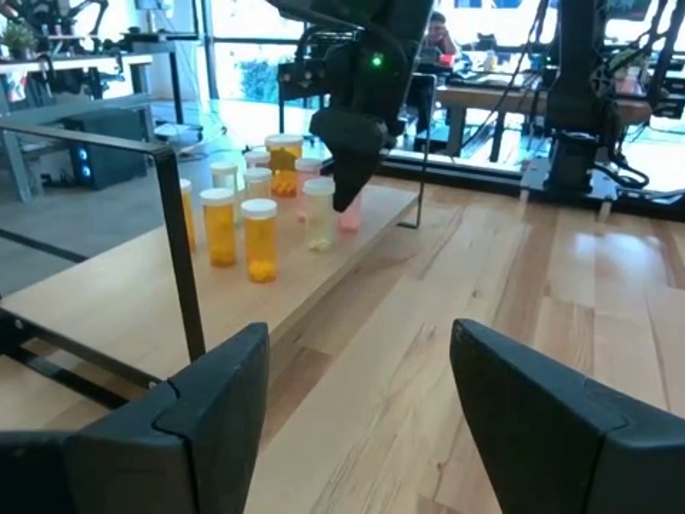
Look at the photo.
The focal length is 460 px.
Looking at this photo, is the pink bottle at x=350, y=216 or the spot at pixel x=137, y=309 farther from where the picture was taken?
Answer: the pink bottle at x=350, y=216
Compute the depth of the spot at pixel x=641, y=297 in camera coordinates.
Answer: about 45.4cm
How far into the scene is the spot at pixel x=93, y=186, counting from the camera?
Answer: about 331.4cm
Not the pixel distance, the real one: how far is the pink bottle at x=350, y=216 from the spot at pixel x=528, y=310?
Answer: about 19.1cm
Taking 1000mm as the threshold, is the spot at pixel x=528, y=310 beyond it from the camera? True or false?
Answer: false
